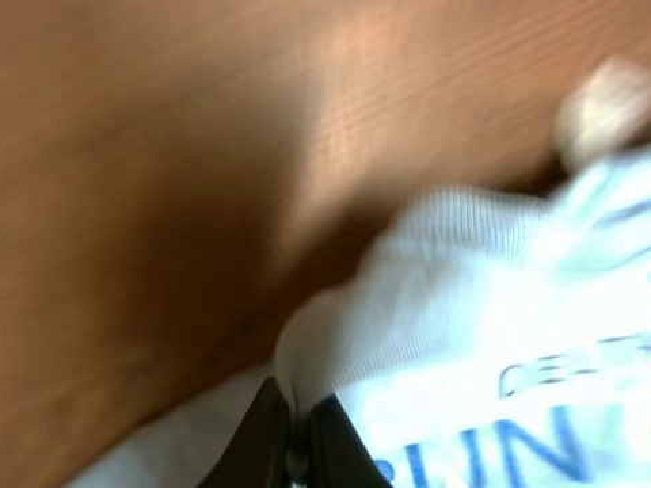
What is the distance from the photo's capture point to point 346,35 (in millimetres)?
152

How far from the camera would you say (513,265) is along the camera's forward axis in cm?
17.1

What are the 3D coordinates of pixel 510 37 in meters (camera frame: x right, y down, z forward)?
(0.065, -0.073, 0.158)

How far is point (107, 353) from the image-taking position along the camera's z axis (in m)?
0.169

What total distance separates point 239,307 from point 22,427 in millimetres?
104

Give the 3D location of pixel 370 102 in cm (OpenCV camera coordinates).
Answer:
(1.6, -5.0, 15.8)

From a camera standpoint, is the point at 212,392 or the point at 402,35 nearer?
the point at 402,35

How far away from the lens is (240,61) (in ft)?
0.494

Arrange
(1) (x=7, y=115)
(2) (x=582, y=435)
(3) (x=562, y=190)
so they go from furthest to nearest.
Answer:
(2) (x=582, y=435)
(3) (x=562, y=190)
(1) (x=7, y=115)

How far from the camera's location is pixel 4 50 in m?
0.142

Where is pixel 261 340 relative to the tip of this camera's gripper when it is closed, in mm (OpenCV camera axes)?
(-20, 5, 79)

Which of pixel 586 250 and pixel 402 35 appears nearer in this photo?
pixel 402 35

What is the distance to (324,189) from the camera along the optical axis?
0.536ft

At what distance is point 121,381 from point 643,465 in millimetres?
229

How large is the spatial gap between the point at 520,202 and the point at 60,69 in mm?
172

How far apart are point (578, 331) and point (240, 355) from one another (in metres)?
0.137

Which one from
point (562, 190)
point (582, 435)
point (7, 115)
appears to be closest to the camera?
point (7, 115)

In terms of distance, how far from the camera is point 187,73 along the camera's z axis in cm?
15.0

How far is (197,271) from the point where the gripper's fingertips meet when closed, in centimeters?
8.6

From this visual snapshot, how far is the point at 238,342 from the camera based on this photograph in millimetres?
173

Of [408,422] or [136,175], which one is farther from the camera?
[408,422]

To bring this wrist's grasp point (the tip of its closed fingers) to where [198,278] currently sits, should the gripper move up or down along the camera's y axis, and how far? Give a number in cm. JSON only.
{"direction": "up", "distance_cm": 2.1}

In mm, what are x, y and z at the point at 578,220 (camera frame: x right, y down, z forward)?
(95, -9, 170)

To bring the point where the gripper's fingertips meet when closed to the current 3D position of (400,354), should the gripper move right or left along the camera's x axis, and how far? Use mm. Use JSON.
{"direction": "right", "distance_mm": 35}

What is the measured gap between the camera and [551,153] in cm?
16.9

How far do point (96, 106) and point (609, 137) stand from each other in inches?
7.36
